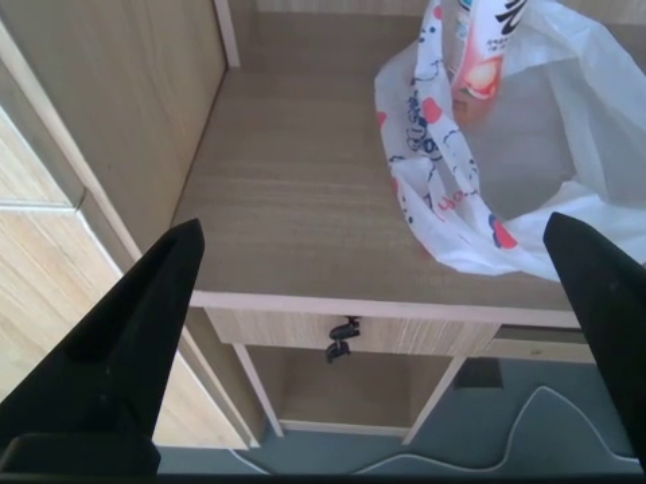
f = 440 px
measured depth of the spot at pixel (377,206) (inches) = 17
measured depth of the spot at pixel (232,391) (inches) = 26
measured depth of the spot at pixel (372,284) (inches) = 15
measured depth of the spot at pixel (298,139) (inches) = 19
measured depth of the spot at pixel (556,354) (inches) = 19
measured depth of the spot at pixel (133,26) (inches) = 13
